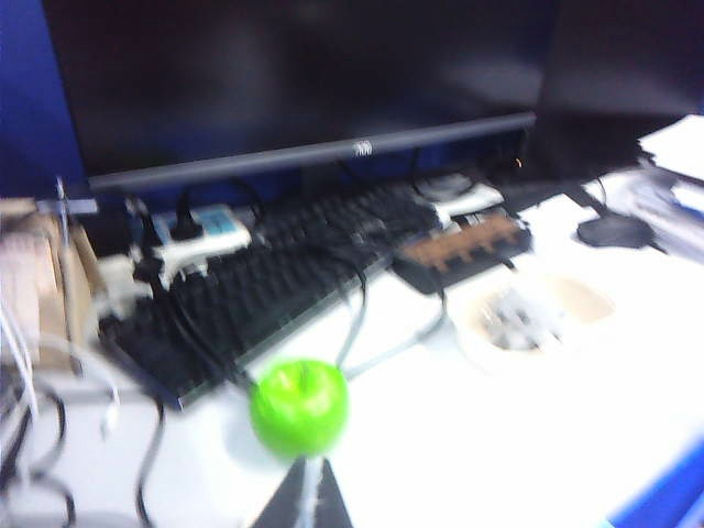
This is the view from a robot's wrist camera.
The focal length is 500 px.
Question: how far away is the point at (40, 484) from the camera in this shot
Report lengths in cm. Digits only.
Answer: 37.5

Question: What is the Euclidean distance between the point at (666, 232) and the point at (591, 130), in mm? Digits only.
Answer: 199

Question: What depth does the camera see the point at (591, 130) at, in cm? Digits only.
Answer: 81.3

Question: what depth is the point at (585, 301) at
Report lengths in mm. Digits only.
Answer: 567

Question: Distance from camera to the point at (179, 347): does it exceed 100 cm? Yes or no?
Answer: No.

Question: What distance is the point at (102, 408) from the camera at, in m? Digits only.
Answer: 0.438

